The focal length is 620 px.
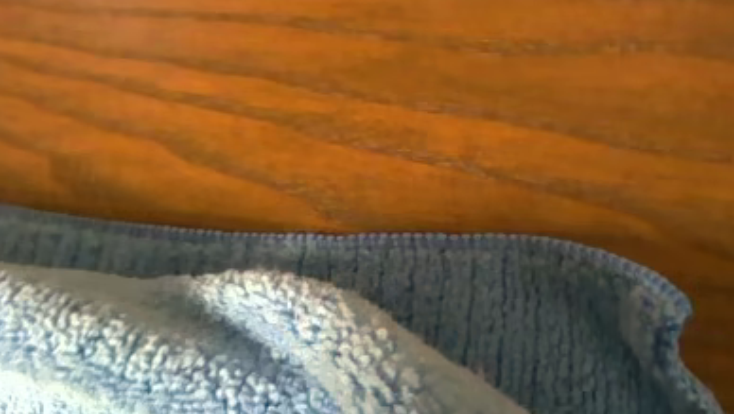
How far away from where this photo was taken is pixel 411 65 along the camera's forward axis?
0.533ft

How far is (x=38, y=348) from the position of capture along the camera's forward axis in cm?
15.6

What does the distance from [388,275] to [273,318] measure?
31 millimetres

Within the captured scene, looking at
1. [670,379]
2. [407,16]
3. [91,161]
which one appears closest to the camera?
[670,379]

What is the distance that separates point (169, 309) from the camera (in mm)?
154

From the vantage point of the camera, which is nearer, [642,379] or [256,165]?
[642,379]

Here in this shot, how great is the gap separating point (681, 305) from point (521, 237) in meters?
0.036

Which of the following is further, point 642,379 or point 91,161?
point 91,161

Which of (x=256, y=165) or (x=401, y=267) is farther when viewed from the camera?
(x=256, y=165)

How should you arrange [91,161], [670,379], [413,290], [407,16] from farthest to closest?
[91,161], [407,16], [413,290], [670,379]

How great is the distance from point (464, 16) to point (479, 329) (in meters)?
0.082

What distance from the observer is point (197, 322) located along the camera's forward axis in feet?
0.490

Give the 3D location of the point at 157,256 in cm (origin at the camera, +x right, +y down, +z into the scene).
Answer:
(-5.8, 1.4, 17.2)

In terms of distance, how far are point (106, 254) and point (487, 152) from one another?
11.1 centimetres

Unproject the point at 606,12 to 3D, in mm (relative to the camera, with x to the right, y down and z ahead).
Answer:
(58, -47, 148)

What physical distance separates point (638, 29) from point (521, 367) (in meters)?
0.084

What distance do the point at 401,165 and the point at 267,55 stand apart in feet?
0.183

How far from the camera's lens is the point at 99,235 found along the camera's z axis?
18.1cm

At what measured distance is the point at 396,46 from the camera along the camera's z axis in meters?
0.166

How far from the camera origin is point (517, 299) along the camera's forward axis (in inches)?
5.26

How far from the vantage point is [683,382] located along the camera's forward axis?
0.382 feet

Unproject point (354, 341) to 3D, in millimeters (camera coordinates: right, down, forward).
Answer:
(-2, 23, 104)

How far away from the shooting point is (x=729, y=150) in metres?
0.129
